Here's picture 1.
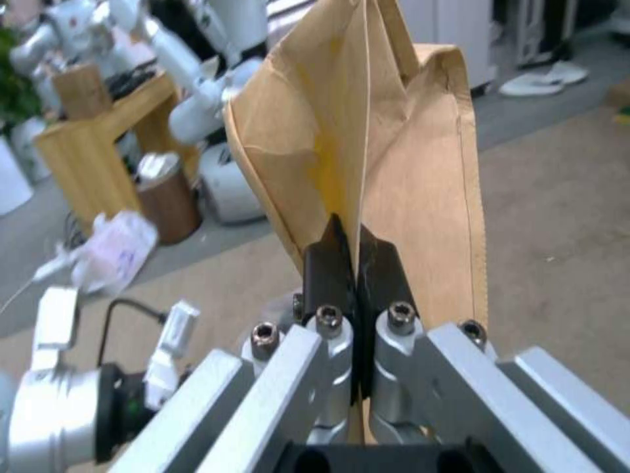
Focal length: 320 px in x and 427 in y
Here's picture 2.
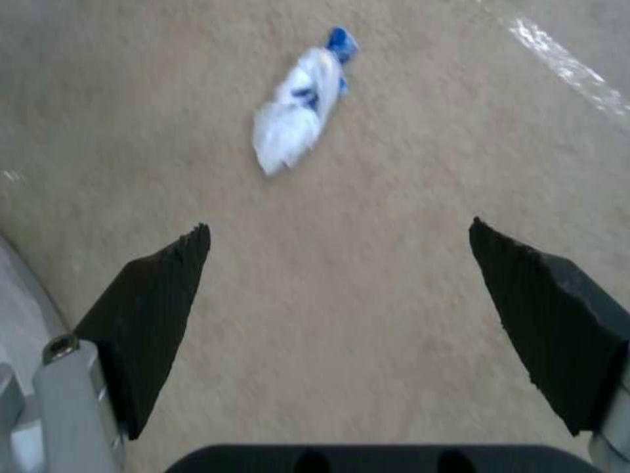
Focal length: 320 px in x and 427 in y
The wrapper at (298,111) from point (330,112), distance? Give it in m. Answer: The distance of the wrapper at (298,111) from point (330,112) is about 0.06 m.
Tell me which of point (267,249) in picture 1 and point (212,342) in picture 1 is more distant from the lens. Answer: Between point (212,342) in picture 1 and point (267,249) in picture 1, the one that lies farther from the camera is point (267,249) in picture 1.
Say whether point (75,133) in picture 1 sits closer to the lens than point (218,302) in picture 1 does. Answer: No
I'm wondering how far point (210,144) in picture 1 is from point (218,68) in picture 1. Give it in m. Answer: The segment joining point (218,68) in picture 1 and point (210,144) in picture 1 has a length of 0.27 m.
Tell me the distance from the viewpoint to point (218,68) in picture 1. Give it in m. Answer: Point (218,68) in picture 1 has a depth from the camera of 1.50 m.
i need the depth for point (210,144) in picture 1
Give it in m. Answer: The distance from the camera to point (210,144) in picture 1 is 1.59 m.
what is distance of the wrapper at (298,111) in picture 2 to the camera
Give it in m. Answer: The depth of the wrapper at (298,111) in picture 2 is 0.39 m.
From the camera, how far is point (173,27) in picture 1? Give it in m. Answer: The estimated depth of point (173,27) in picture 1 from the camera is 1.40 m.
